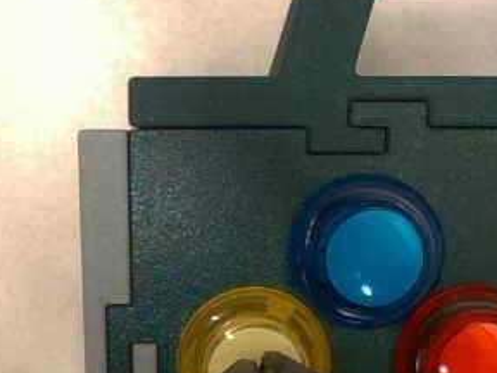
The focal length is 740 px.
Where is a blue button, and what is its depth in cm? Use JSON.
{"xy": [371, 247], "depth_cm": 15.0}
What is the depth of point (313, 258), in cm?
15.3
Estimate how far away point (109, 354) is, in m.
0.16
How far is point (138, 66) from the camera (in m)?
0.24
